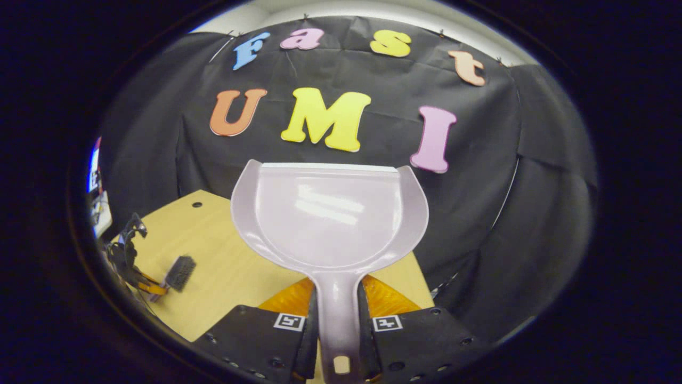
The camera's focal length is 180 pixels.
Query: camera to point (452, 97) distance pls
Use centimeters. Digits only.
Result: 43.2
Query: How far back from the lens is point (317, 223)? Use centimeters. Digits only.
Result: 17.1
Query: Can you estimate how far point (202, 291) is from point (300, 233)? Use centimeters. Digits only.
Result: 37.8
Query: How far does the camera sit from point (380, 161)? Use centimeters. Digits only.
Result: 60.5
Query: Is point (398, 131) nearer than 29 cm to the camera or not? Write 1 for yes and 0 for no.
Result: 0
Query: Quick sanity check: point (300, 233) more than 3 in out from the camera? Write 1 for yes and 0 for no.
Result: 1
